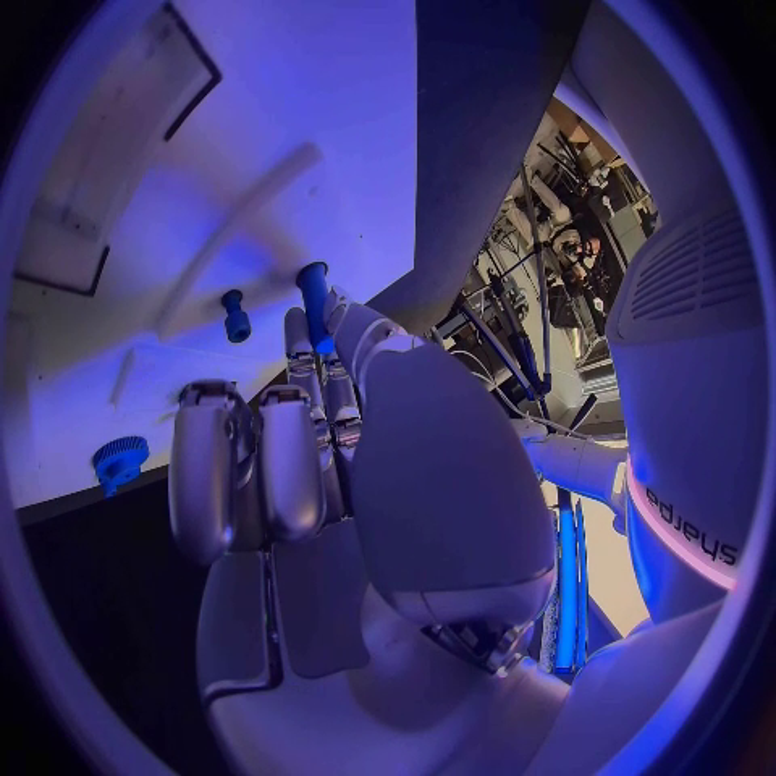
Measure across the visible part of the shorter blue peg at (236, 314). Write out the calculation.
Actual span: about 2.4 cm
Opposite edges: (233, 289), (240, 344)
Span in the image = sqrt((240 - 233)^2 + (344 - 289)^2) = 55 px
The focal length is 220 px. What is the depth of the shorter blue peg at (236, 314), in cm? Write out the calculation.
Depth = focal length * actual span / span in the image = 220 * 2.4 / 55 = 9.6 cm
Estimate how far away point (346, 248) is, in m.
0.135
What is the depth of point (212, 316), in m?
0.099
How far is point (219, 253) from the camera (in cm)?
7.5
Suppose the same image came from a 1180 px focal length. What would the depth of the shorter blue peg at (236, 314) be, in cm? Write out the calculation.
Depth = focal length * actual span / span in the image = 1180 * 2.4 / 55 = 51.5 cm
